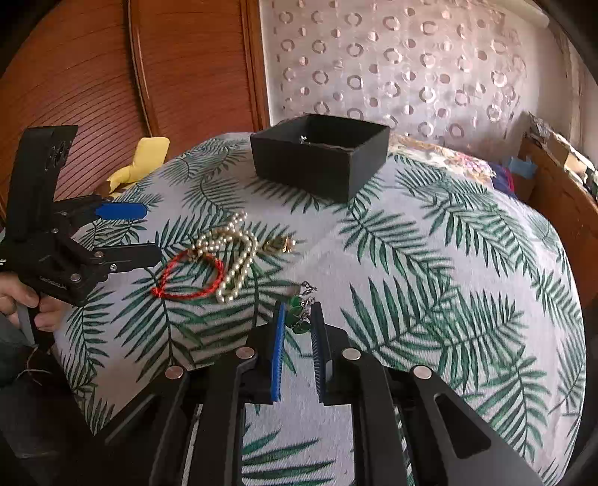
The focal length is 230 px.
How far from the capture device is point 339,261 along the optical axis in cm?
17.6

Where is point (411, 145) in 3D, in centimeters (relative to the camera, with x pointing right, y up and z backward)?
(63.9, 60.0, -108.5)

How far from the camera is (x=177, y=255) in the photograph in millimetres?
194

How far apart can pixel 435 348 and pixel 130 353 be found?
0.21 meters

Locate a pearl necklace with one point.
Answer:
(244, 260)

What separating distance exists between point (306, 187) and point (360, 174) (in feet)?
0.20

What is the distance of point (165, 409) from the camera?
4.9 cm

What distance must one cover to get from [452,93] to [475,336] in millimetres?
2079

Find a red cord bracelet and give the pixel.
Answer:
[191,277]

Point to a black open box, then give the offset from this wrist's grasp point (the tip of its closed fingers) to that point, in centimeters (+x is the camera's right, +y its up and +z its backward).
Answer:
(321,153), offset (2.1, 12.8, -7.1)

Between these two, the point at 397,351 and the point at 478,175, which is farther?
the point at 478,175

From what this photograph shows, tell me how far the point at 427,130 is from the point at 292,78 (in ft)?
4.37

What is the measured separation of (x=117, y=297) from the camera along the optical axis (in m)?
0.16

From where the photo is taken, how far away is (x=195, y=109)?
0.86 meters

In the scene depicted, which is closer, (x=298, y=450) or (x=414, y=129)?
(x=298, y=450)

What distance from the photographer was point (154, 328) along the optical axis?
0.465 ft

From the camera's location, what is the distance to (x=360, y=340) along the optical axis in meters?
0.13

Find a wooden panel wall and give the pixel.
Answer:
(112, 75)

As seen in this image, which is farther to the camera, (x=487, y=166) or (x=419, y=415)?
(x=487, y=166)

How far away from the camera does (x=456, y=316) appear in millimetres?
131

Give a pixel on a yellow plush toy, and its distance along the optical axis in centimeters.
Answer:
(142, 157), 50.9 centimeters

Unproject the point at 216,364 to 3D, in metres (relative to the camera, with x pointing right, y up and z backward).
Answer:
(-0.029, -0.040, -0.071)
